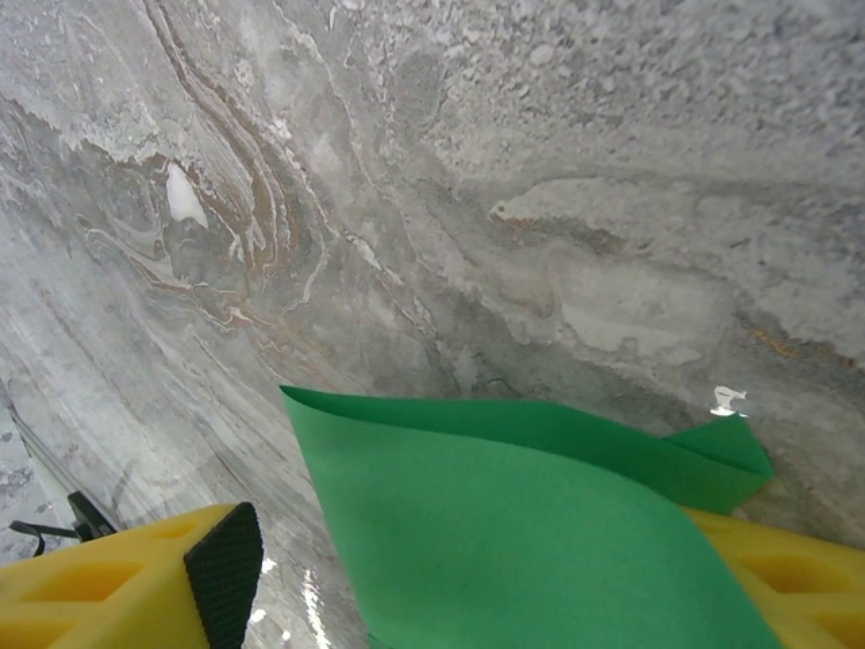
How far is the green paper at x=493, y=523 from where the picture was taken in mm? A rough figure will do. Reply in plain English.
That's 102 millimetres.

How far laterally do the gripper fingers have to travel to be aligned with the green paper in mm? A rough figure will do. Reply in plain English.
About 11 millimetres to the right, I think.

